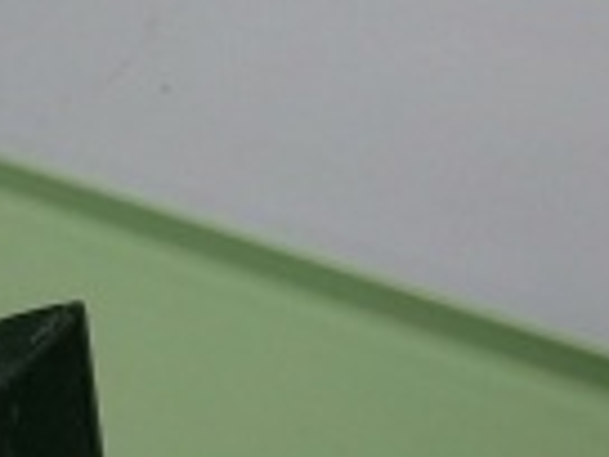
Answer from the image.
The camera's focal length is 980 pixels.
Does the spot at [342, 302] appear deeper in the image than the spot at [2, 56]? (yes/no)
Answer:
No
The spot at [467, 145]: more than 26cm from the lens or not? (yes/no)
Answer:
Yes
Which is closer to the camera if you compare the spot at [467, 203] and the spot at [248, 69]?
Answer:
The spot at [467, 203]
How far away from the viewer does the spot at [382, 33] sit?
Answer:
38.6cm
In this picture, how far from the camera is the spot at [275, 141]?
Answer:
34.4cm
